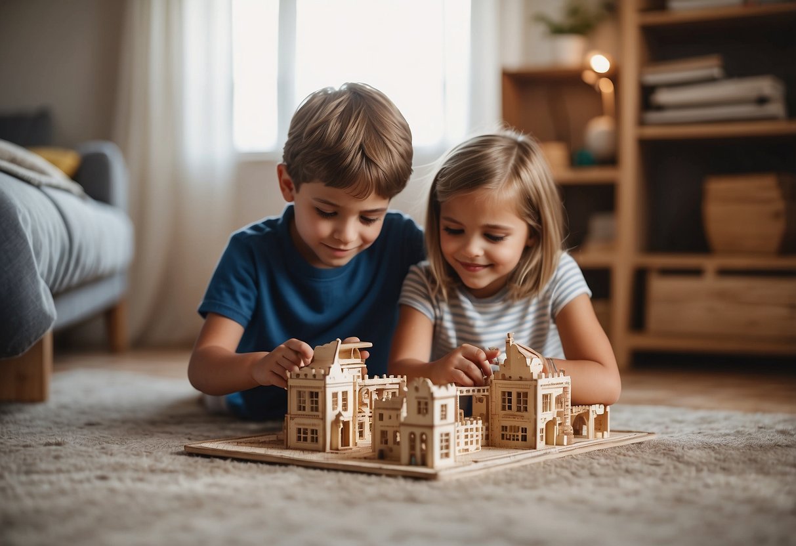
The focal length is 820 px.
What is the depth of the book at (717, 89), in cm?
228.7
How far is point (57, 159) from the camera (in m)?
2.633
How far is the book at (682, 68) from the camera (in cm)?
231.8
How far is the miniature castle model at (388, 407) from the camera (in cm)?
99.9
